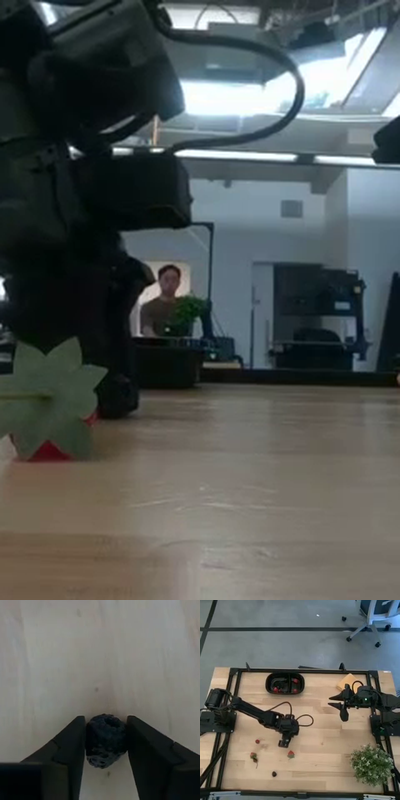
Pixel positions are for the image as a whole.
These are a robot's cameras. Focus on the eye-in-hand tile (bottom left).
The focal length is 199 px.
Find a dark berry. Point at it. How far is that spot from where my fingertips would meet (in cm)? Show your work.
Where the fingertips would meet: pixel (106, 726), depth ≈ 11.0 cm
Dark berry: pixel (105, 742), depth ≈ 9.5 cm
Ahead = object depth - fingertip depth = 9.5 - 11.0 = -1.5 cm
Right of the fingertips ≈ -0.2 cm
Down from the fingertips ≈ 0.5 cm
Straight-line distance = √(ahead² + right² + down²) = √((-1.5)² + (-0.2)² + 0.5²) = 1.6 cm
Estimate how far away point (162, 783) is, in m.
0.06
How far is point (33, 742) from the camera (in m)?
0.11
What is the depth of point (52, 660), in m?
0.12
